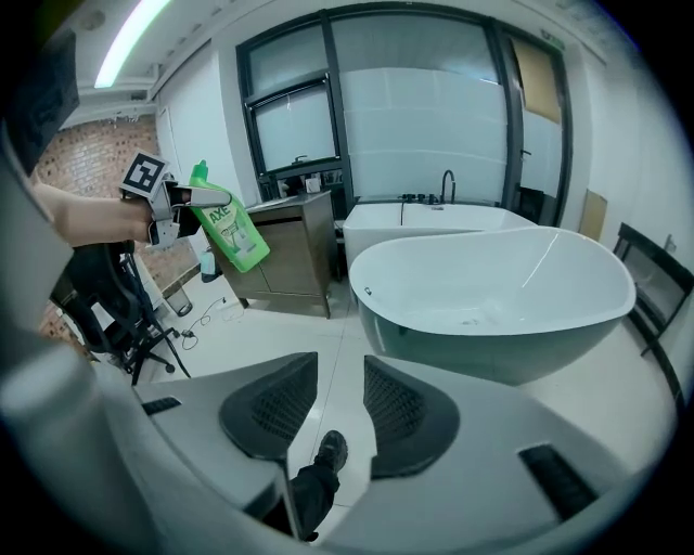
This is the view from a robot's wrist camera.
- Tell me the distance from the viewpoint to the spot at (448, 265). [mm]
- 747 millimetres.
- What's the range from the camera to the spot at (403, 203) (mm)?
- 1329 millimetres.
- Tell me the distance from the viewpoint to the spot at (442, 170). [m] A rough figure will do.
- 1.18 metres.
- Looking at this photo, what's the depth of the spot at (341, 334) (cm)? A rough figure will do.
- 97 centimetres.
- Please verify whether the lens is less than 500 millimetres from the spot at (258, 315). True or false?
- False.
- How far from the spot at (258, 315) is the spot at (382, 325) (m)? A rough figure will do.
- 1.08 metres.
